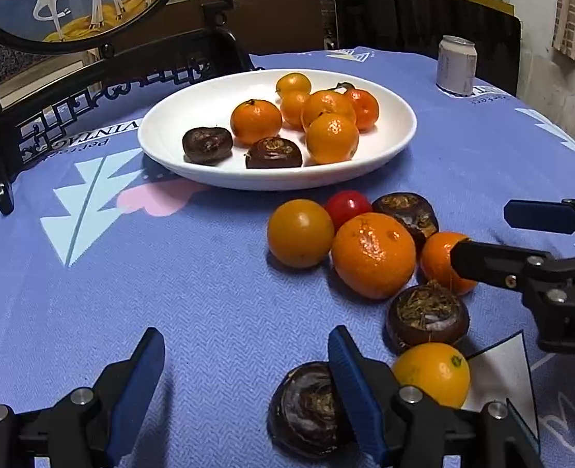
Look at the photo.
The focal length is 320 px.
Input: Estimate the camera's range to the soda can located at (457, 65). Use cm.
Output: 38.7 centimeters.
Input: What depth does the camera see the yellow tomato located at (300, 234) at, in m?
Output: 0.160 meters.
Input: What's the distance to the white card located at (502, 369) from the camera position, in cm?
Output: 12.8 centimeters.
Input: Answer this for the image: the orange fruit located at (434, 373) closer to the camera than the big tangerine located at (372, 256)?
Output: Yes.
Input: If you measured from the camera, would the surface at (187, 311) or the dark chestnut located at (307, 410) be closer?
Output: The dark chestnut located at (307, 410).
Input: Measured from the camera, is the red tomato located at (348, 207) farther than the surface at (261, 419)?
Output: Yes.
